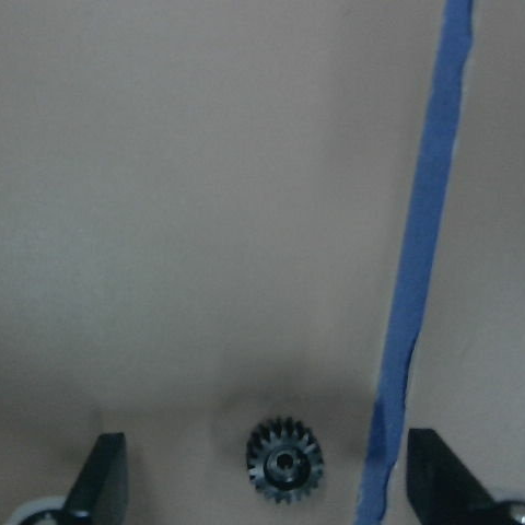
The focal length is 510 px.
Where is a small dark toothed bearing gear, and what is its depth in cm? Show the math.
Location: (283, 454)
Endpoints: (274, 420), (294, 501)
Apparent size = sqrt((294 - 274)^2 + (501 - 420)^2) = 83 px
Actual size ≈ 2.3 cm
Depth = focal length * actual size / apparent size = 510 * 2.3 / 83 = 14.1 cm
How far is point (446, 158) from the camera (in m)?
0.148
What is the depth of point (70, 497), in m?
0.114
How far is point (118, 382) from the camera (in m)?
0.151
